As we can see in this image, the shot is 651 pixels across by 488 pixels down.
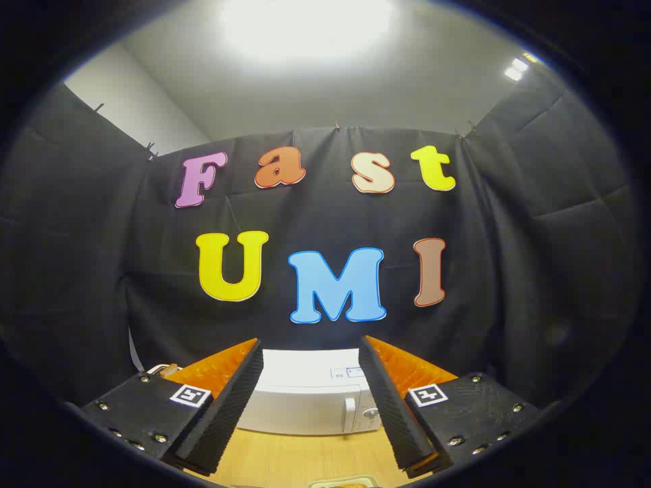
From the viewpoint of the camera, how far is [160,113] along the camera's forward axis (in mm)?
1172

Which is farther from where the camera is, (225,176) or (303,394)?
(225,176)

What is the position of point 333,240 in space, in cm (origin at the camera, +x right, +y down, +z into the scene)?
(2.8, -1.6, 80.0)

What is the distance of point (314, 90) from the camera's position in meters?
1.577

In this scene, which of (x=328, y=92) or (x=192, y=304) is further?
(x=328, y=92)

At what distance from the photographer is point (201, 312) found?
0.732 meters

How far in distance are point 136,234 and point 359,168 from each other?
1.068 meters

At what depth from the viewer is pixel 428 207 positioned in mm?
833

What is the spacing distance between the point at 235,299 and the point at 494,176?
4.231 ft

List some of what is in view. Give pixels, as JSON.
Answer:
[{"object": "food", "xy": [346, 483]}, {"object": "pale wood table", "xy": [293, 461]}]

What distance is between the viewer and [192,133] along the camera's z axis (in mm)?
1759

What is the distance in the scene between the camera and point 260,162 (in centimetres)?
89.3

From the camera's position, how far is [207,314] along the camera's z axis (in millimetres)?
733

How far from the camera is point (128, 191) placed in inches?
28.96

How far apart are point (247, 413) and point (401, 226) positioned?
84.3cm

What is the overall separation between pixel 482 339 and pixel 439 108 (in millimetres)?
2323

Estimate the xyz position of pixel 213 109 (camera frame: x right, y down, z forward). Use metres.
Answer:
(-1.104, -1.594, 1.640)

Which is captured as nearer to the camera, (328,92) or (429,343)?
(429,343)
